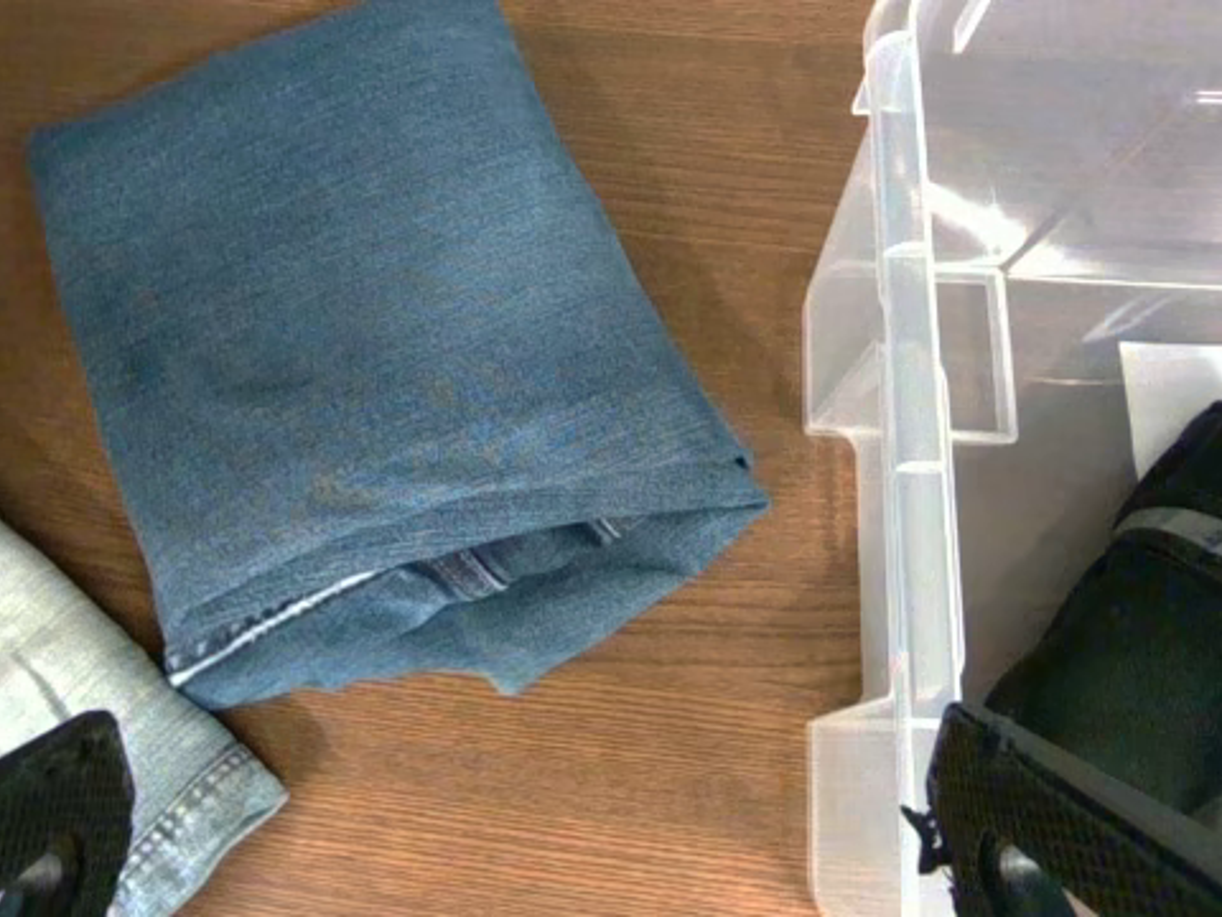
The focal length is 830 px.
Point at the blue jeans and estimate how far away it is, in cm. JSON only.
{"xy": [428, 459], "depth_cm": 25.2}
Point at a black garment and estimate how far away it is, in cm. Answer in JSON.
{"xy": [1182, 676], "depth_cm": 23.2}
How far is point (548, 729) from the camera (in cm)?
28.7
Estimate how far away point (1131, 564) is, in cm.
25.9
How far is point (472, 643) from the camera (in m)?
0.27
